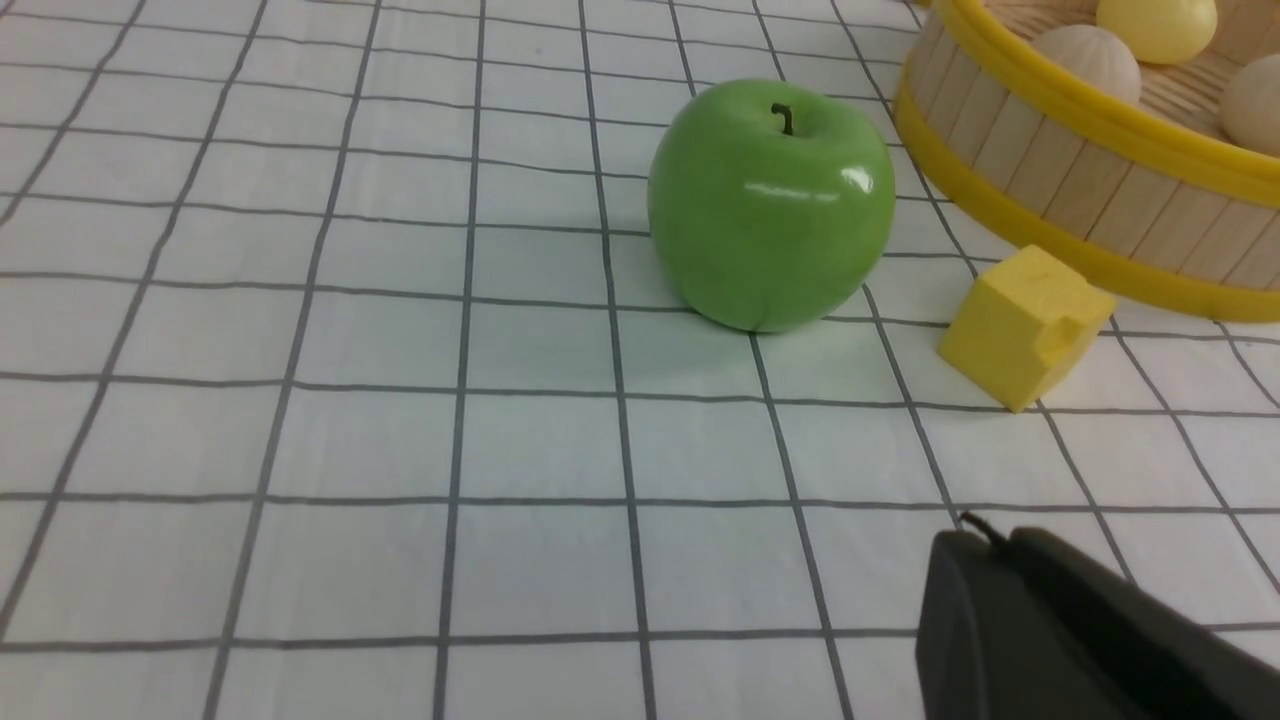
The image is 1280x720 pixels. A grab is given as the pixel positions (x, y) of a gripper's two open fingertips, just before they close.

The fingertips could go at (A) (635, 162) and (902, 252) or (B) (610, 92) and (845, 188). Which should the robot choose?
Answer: A

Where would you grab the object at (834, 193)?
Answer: [[628, 194], [899, 222]]

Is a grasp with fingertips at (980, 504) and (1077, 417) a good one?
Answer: No

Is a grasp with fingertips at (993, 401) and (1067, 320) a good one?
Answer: Yes

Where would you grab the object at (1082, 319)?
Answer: [[919, 321], [1101, 393]]

